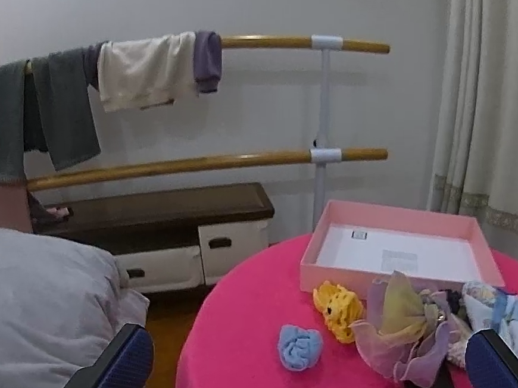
Q: If arms enter from the left and right edges of the photo and the nearer arm always does the grasp, should the left arm take the purple-yellow gauze bow at (401, 332)?
A: no
Q: If something struck the purple-yellow gauze bow at (401, 332) on its left as seen in the photo, would the purple-yellow gauze bow at (401, 332) move toward the edge or the middle of the frame?
A: the edge
